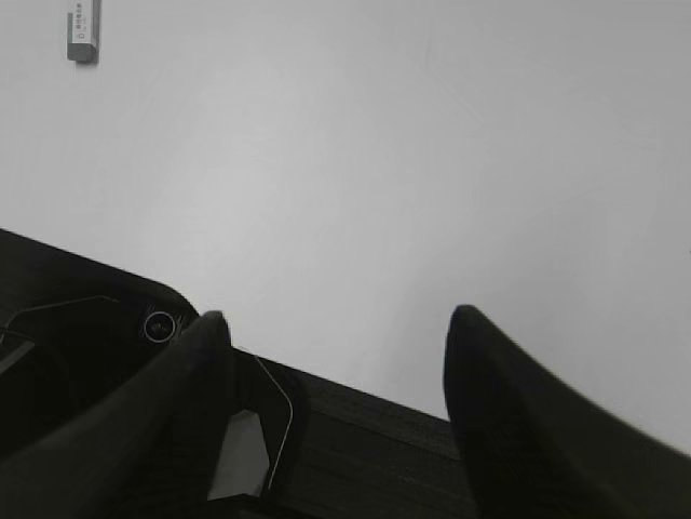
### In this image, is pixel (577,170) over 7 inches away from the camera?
yes

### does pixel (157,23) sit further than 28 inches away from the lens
no

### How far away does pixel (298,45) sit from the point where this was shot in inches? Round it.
14 inches

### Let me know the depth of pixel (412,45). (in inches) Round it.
14 inches

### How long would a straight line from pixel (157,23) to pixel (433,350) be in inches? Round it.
11 inches

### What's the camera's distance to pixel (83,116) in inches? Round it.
14 inches

